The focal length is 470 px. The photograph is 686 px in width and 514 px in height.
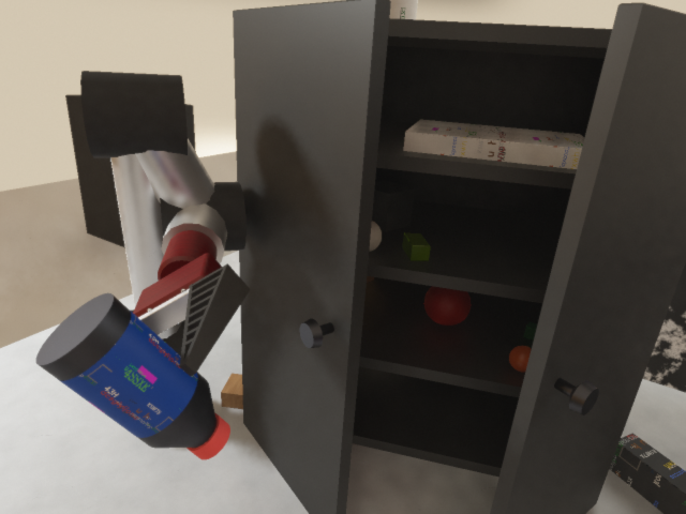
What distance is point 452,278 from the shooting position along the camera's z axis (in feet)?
1.840

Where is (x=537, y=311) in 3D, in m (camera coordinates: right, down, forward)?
(0.321, 0.089, 0.782)

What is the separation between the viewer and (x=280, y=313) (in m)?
0.538

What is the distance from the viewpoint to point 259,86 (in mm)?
480

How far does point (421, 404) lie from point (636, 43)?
1.960 feet

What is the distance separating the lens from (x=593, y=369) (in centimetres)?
43.3

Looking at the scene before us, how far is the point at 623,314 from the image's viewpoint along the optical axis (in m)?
0.429

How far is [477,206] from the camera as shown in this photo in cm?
83.9

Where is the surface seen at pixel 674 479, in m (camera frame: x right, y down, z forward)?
(0.422, 0.283, 0.603)

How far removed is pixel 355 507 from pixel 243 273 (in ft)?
1.064

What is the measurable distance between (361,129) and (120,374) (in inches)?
9.31

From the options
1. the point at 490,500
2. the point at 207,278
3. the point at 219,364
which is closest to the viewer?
the point at 207,278

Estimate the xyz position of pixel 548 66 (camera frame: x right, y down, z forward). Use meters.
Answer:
(0.319, -0.295, 0.736)

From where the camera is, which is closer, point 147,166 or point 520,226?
point 147,166

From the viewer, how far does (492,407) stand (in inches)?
29.83

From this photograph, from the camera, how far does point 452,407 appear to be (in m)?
0.752

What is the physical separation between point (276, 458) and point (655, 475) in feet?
1.621

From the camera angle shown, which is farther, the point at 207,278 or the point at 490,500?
the point at 490,500

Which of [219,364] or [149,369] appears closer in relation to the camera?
[149,369]

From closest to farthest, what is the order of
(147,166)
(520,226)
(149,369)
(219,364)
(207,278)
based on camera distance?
(149,369) < (207,278) < (147,166) < (520,226) < (219,364)

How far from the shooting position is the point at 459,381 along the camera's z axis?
2.000ft

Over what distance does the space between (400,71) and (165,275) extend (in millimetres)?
553

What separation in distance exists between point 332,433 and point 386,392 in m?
0.301
